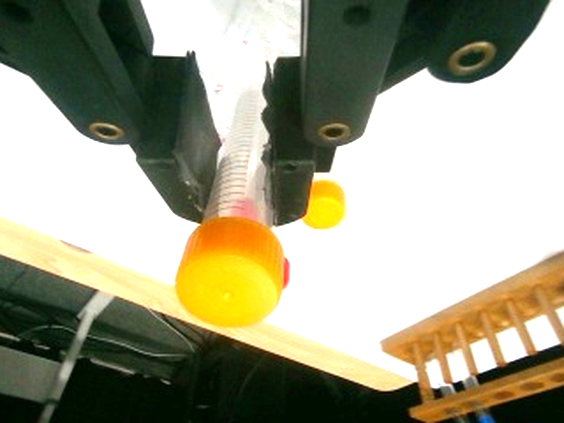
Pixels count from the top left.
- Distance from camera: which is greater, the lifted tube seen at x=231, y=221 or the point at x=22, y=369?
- The point at x=22, y=369
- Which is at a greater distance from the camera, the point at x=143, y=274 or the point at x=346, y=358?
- The point at x=346, y=358
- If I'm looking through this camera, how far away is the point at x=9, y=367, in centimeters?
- 136.5 centimetres
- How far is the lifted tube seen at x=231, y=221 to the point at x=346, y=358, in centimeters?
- 56.1 centimetres
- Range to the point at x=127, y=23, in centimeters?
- 6.8 centimetres
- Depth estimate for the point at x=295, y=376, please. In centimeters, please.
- 158.3 centimetres
